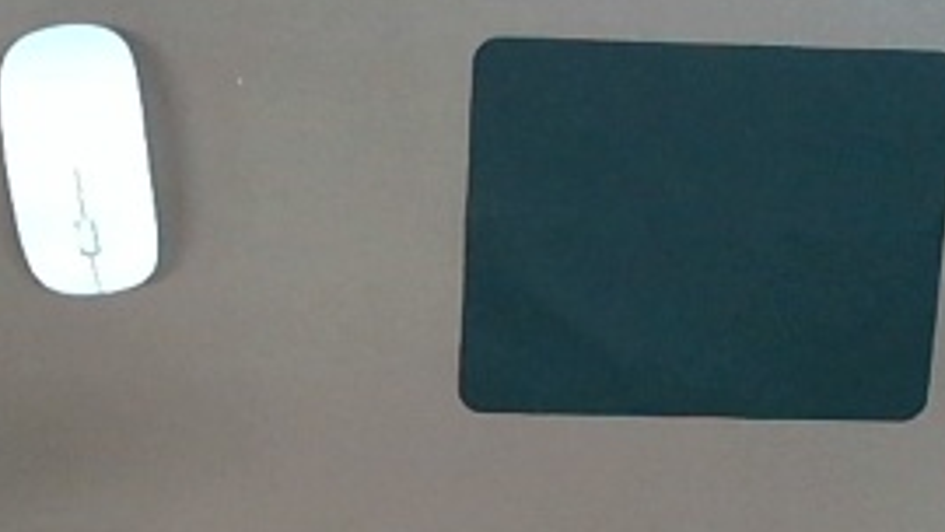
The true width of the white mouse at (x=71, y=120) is 2.2 inches.
